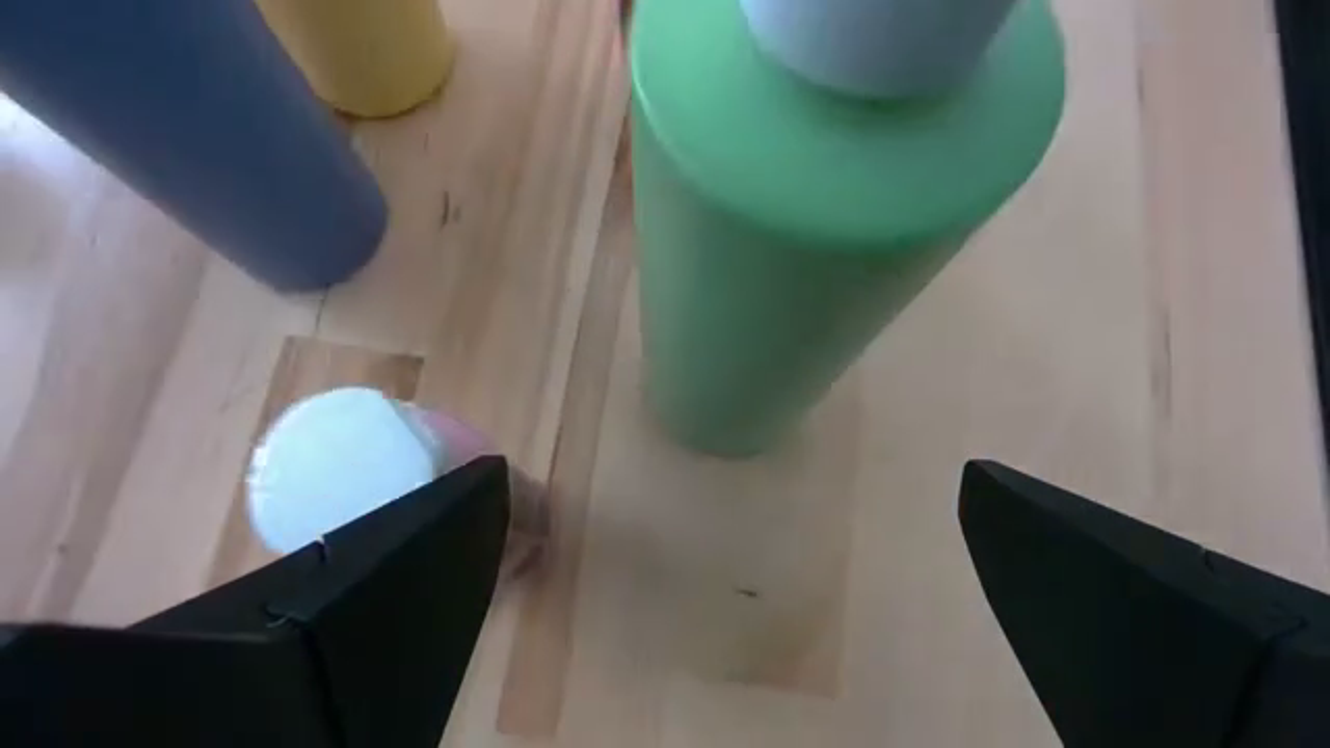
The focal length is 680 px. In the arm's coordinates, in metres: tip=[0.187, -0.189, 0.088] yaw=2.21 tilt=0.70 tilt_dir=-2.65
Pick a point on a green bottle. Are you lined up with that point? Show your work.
Green bottle: at (801, 229)
Where the gripper would land if lowered vertically: (667, 549)
Gap right in the picture ≈ -0.001 m
Gap up in the picture ≈ 0.021 m
Picture right, in the arm's axes = (cos(yaw), sin(yaw)) = (cos(2.21), sin(2.21)) = (-0.597, 0.803)
Picture up, in the arm's axes = (-sin(yaw), cos(yaw)) = (-0.803, -0.597)
Move = gap right × picture right + gap up × picture up = -0.001 × (-0.597, 0.803) + 0.021 × (-0.803, -0.597) = (-0.016, -0.013) m
New position = tip + move = (0.187, -0.189) + (-0.016, -0.013) = (0.171, -0.202) m
Distance to move = √((-0.016)² + (-0.013)²) = 0.021 m
Lined up (within 0.02 m)? 0.021 ≥ 0.02, so no
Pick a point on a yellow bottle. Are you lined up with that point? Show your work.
Yellow bottle: at (366, 50)
Where the gripper would land if lowered vertically: (667, 549)
Gap right in the picture ≈ -0.096 m
Gap up in the picture ≈ 0.145 m
Picture right, in the arm's axes = (cos(yaw), sin(yaw)) = (cos(2.21), sin(2.21)) = (-0.597, 0.803)
Picture up, in the arm's axes = (-sin(yaw), cos(yaw)) = (-0.803, -0.597)
Move = gap right × picture right + gap up × picture up = -0.096 × (-0.597, 0.803) + 0.145 × (-0.803, -0.597) = (-0.059, -0.164) m
New position = tip + move = (0.187, -0.189) + (-0.059, -0.164) = (0.128, -0.353) m
Distance to move = √((-0.059)² + (-0.164)²) = 0.174 m
Lined up (within 0.02 m)? 0.174 ≥ 0.02, so no
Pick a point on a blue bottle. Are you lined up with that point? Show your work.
Blue bottle: at (198, 136)
Where the gripper would land if lowered vertically: (667, 549)
Gap right in the picture ≈ -0.112 m
Gap up in the picture ≈ 0.082 m
Picture right, in the arm's axes = (cos(yaw), sin(yaw)) = (cos(2.21), sin(2.21)) = (-0.597, 0.803)
Picture up, in the arm's axes = (-sin(yaw), cos(yaw)) = (-0.803, -0.597)
Move = gap right × picture right + gap up × picture up = -0.112 × (-0.597, 0.803) + 0.082 × (-0.803, -0.597) = (0.001, -0.139) m
New position = tip + move = (0.187, -0.189) + (0.001, -0.139) = (0.188, -0.328) m
Distance to move = √(0.001² + (-0.139)²) = 0.139 m
Lined up (within 0.02 m)? 0.139 ≥ 0.02, so no
